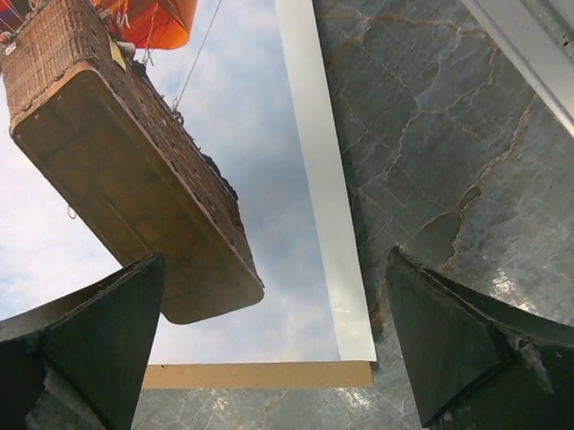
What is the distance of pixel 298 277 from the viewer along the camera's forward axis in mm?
176

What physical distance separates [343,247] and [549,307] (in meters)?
0.081

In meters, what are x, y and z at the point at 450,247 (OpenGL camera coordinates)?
(0.066, -0.013, -0.157)

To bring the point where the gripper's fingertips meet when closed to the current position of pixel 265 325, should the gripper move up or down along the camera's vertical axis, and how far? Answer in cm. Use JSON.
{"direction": "down", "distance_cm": 3.6}

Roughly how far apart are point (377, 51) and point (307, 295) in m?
0.108

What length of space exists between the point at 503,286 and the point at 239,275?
0.109m

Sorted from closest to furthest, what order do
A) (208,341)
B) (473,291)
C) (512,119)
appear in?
(473,291), (512,119), (208,341)

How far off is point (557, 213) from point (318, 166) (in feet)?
0.300

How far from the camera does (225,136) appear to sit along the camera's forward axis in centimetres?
18.2

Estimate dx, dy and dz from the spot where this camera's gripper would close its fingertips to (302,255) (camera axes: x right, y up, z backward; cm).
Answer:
(1.2, -0.1, -2.5)

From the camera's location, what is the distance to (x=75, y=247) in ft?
0.727

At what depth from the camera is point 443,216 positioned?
15.7 centimetres

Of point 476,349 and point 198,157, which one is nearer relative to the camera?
point 476,349

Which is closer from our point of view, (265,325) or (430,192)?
(430,192)

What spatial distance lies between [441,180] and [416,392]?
0.081 meters

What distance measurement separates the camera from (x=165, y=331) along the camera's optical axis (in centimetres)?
20.6

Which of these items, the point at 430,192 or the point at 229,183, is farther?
the point at 229,183

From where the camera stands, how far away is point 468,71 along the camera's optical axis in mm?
148

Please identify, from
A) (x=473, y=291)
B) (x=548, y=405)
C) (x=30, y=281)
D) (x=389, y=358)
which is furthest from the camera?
(x=30, y=281)

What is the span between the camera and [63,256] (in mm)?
226

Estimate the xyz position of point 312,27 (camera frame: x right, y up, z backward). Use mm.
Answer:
(11, 79, -163)

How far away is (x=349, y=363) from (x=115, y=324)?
0.111 m

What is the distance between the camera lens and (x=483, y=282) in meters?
0.155

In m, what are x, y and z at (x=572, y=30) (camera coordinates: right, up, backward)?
(0.098, 0.064, -0.135)

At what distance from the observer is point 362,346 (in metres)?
0.171

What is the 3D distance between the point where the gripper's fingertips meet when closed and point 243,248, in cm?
3.3

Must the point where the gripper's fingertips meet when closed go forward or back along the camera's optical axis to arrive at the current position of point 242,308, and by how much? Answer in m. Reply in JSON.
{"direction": "forward", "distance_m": 0.038}
